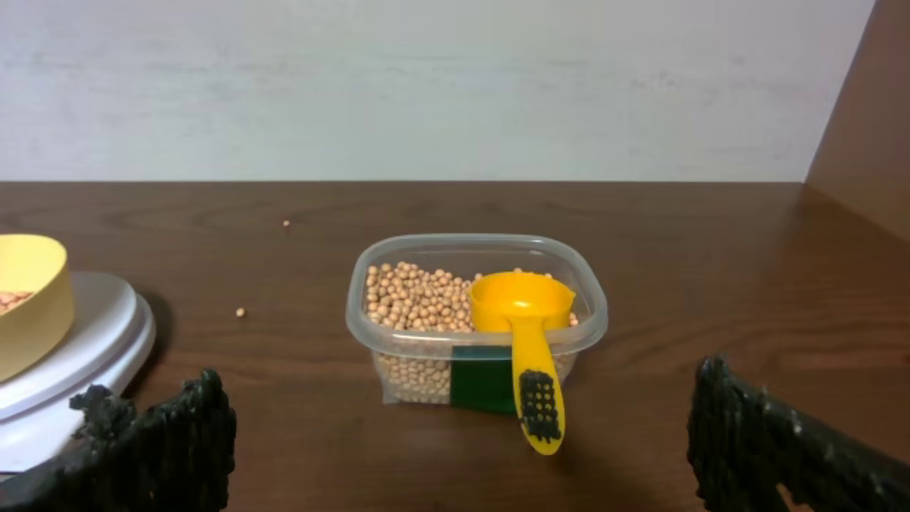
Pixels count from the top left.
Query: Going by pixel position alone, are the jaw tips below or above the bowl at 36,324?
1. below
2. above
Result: 1
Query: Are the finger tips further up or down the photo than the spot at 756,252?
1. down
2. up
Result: 1
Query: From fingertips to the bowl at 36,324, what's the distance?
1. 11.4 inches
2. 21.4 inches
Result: 1
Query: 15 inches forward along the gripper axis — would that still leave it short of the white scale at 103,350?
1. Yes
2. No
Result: 2
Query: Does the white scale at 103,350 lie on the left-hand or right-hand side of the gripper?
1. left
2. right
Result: 1
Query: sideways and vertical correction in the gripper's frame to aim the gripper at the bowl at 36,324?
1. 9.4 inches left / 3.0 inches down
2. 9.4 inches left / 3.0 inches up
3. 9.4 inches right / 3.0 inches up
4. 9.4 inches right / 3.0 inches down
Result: 1
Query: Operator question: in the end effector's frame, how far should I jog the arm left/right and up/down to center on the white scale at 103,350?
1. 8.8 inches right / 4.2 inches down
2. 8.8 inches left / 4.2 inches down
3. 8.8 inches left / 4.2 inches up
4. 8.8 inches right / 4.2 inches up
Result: 2
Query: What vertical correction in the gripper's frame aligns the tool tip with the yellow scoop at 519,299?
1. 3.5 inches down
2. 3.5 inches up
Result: 1
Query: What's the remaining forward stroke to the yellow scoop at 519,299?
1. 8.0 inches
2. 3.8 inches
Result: 1
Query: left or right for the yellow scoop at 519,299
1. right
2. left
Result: 1
